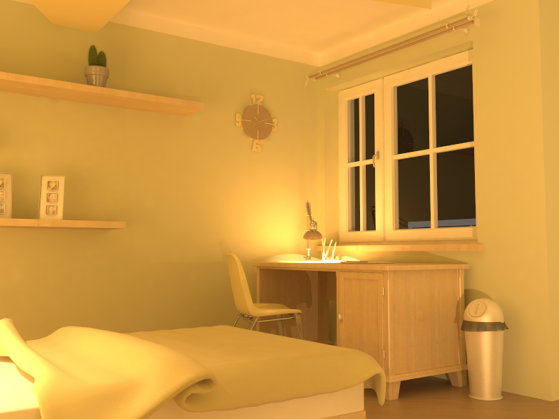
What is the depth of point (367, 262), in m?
3.992
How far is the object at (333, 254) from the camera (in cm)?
468.3
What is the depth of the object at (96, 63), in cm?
388.9
